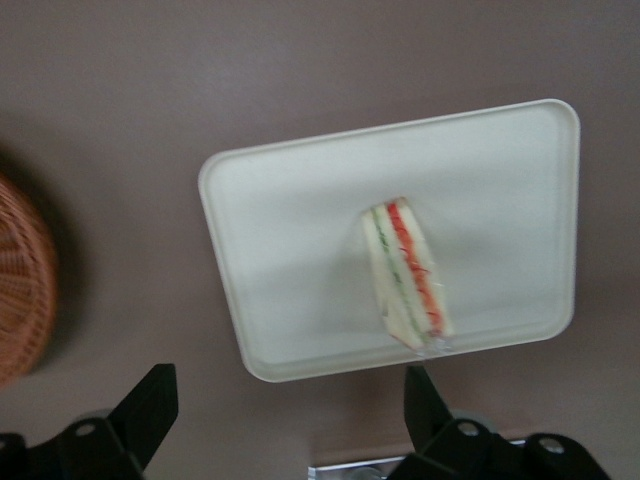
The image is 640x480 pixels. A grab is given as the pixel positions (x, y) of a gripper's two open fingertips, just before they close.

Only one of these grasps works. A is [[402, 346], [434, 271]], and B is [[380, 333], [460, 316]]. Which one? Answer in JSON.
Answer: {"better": "B", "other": "slips"}

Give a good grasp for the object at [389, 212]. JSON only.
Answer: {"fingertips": [[379, 322], [455, 294]]}

